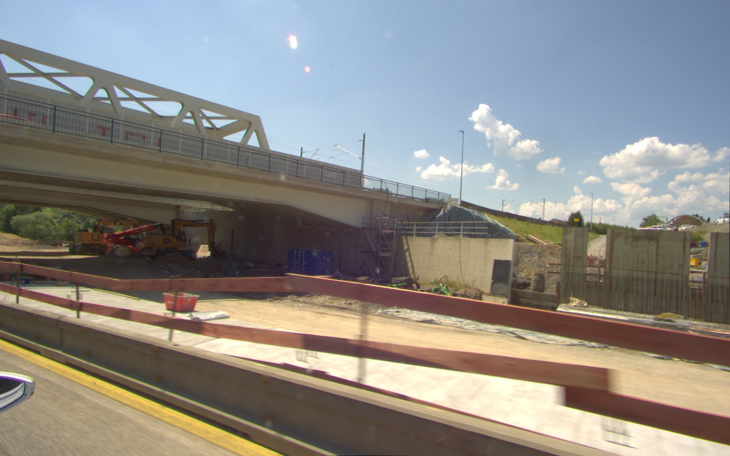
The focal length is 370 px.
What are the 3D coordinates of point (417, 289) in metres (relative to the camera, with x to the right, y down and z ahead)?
(4.04, 4.06, 28.83)

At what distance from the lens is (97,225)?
42.6m

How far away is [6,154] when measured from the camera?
58.2ft

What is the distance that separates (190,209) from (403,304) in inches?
1624

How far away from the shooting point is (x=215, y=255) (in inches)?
1708

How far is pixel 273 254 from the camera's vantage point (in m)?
41.2

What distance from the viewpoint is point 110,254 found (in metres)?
36.8

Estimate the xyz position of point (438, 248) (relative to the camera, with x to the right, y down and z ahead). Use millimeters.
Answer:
(5897, 1073, 30035)

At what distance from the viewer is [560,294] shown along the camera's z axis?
25184 millimetres

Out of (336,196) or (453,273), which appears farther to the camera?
(336,196)

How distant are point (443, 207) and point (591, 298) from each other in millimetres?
18484

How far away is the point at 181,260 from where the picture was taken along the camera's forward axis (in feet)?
107

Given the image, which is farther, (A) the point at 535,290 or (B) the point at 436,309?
(A) the point at 535,290

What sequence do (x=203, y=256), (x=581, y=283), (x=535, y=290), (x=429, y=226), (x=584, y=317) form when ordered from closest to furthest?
(x=584, y=317)
(x=581, y=283)
(x=535, y=290)
(x=429, y=226)
(x=203, y=256)

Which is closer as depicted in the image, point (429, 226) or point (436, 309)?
point (436, 309)

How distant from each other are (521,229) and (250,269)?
35.1 meters

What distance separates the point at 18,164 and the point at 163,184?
645 centimetres

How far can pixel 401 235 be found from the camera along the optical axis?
124 feet

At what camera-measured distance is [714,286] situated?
21343mm

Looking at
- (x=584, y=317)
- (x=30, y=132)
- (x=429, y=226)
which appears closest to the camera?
(x=30, y=132)

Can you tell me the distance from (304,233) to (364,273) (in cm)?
829

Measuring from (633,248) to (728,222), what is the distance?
184ft

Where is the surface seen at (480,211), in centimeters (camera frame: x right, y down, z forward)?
(1425, -276, 4634)
